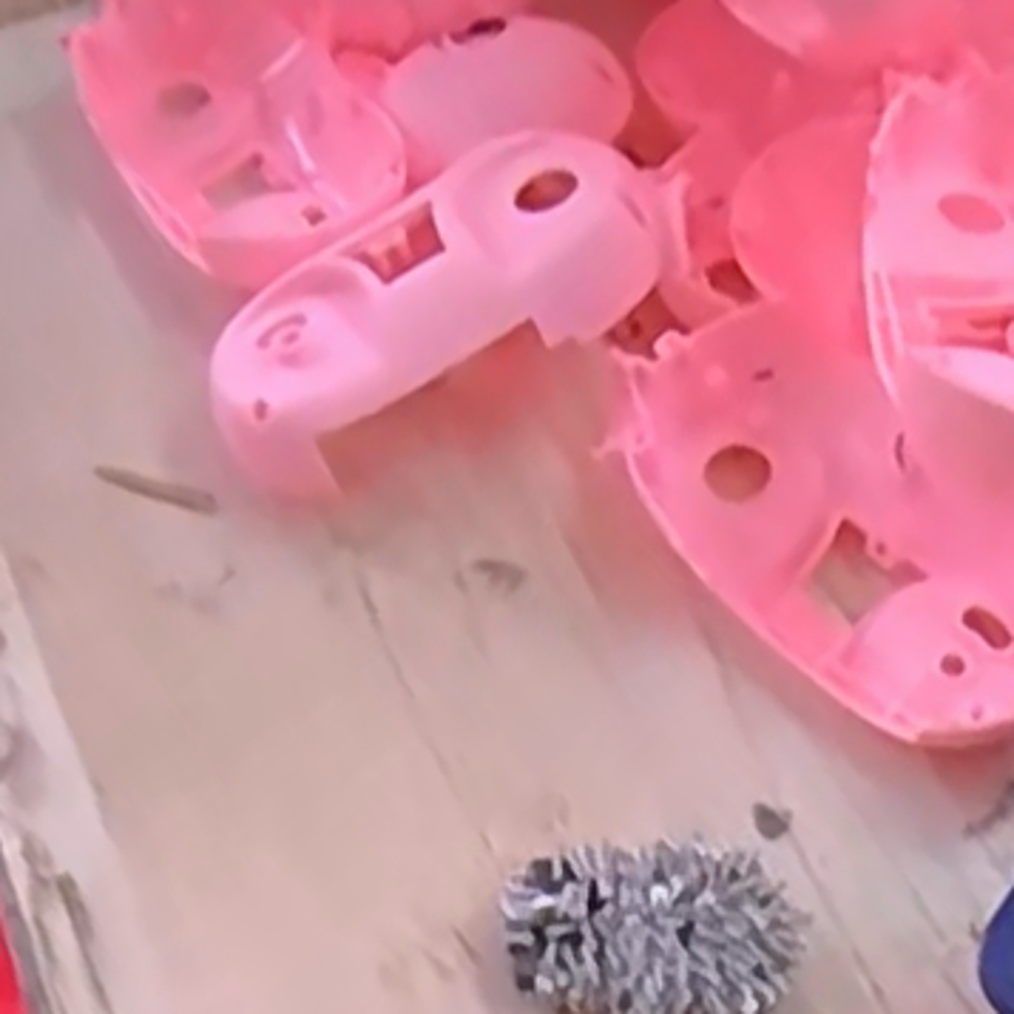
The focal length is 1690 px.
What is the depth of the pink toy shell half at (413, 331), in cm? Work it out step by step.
Edges: (230, 447), (680, 182)
Physical size ≈ 12.3 cm
Size in the image = √((680 - 230)² + (447 - 182)²) = 522 px
Depth = focal length × physical size / size in the image = 1690 × 12.3 / 522 = 39.8 cm
